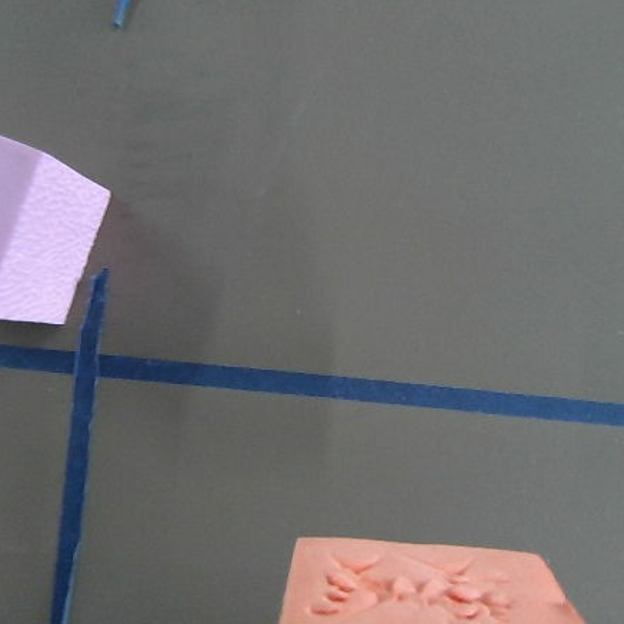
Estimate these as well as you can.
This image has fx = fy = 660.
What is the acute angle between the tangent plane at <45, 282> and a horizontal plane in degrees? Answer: ~90 deg
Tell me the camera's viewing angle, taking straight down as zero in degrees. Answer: ~5 deg
